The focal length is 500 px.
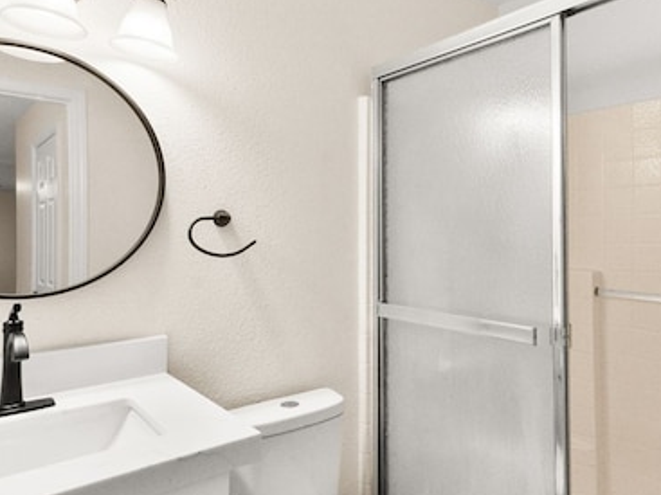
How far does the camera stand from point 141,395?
1.27m

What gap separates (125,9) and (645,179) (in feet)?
6.21

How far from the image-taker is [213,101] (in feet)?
4.97

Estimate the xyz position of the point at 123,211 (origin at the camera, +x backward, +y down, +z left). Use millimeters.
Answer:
(-1387, -97, 532)

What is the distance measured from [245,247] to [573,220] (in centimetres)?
142

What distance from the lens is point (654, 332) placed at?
72.7 inches

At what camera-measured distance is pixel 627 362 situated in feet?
6.31

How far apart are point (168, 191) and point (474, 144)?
2.90 feet

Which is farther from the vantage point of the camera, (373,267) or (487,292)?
(373,267)

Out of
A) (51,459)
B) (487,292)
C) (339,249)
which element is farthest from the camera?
(339,249)

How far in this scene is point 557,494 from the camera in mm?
1255

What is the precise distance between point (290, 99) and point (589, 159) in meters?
1.31

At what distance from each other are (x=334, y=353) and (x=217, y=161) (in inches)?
29.9

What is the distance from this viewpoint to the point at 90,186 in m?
1.36

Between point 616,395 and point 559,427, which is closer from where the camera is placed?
point 559,427

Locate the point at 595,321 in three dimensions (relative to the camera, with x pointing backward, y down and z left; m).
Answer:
(-2.01, 0.31, -1.11)

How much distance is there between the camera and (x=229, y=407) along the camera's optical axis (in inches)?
61.6

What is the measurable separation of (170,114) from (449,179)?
83 cm

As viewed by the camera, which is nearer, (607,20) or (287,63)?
(287,63)

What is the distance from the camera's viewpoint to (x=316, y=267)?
1735mm

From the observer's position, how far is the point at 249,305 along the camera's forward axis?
1601 mm

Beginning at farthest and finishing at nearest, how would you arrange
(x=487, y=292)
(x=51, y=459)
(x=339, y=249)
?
(x=339, y=249), (x=487, y=292), (x=51, y=459)

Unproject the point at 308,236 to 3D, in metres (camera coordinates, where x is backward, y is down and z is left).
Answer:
(-1.72, -0.04, 0.06)
